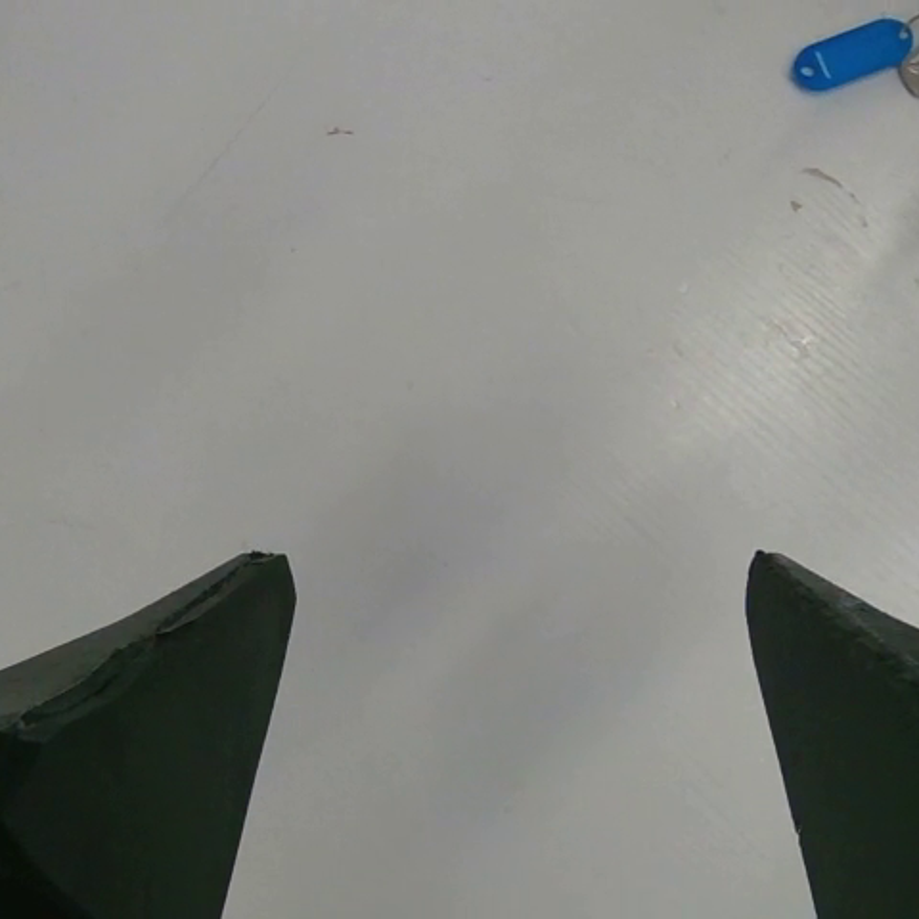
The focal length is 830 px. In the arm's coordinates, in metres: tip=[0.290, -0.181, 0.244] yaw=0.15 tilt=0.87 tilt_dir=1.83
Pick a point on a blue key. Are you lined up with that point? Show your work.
Blue key: at (870, 48)
Spot straight below the gripper: (588, 503)
Error right in the picture ≈ 0.113 m
Error up in the picture ≈ 0.185 m
Picture right, in the arm's axes = (cos(yaw), sin(yaw)) = (cos(0.15), sin(0.15)) = (0.989, 0.149)
Picture up, in the arm's axes = (-sin(yaw), cos(yaw)) = (-0.149, 0.989)
Move = error right · picture right + error up · picture up = 0.113 · (0.989, 0.149) + 0.185 · (-0.149, 0.989) = (0.084, 0.200) m
Target = tip + move = (0.290, -0.181) + (0.084, 0.200) = (0.374, 0.019) m
Length of the move = √(0.084² + 0.200²) = 0.217 m
Lined up (within 0.02 m)? 0.217 ≥ 0.02, so no
